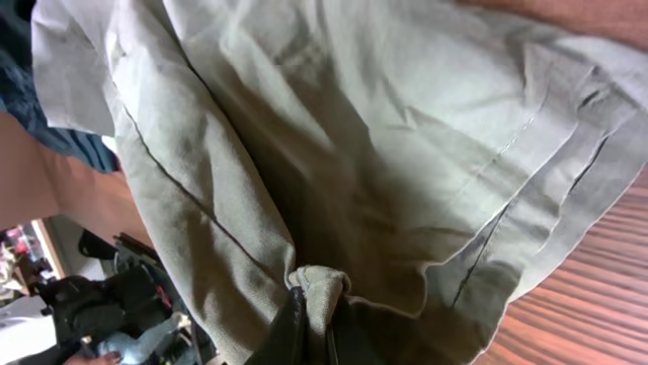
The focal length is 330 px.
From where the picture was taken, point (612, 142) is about 16.4 centimetres away.
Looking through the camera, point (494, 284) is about 21.0 centimetres away.
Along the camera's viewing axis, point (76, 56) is 35.6 centimetres out.
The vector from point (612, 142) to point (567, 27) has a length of 6.2 centimetres.
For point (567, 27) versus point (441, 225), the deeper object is point (441, 225).
